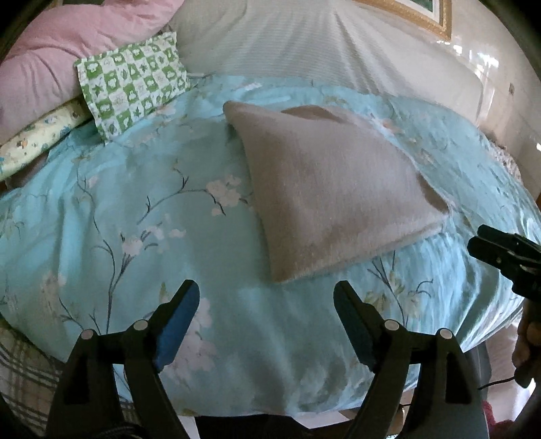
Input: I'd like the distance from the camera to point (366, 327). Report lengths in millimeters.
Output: Roughly 69 millimeters
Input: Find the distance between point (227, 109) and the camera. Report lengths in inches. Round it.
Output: Roughly 12 inches
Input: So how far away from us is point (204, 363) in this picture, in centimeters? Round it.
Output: Roughly 12 centimeters
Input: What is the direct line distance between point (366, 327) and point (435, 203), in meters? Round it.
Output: Roughly 0.22 meters
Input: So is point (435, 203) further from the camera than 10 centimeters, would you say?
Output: Yes
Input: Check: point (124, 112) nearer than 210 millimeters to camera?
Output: No
